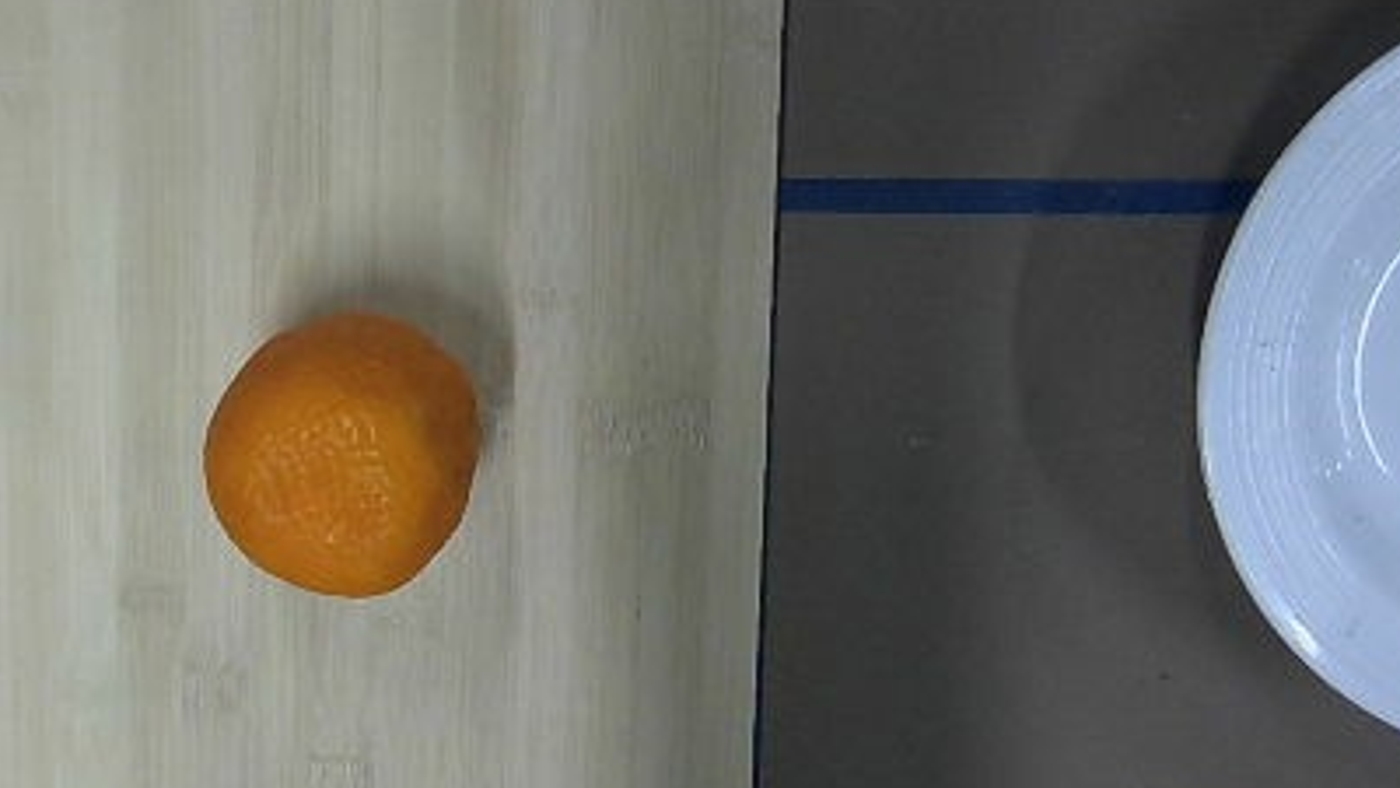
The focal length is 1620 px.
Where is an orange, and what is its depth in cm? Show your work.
Pixel: (341, 443)
Edges: (283, 574), (408, 324)
Apparent span = √((408 − 283)² + (574 − 324)²) = 280 px
Actual span ≈ 7.3 cm
Depth = focal length × actual span ÷ apparent span = 1620 × 7.3 ÷ 280 = 42.2 cm
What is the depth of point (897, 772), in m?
0.49
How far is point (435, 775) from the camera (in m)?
0.48
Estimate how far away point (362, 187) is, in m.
0.46
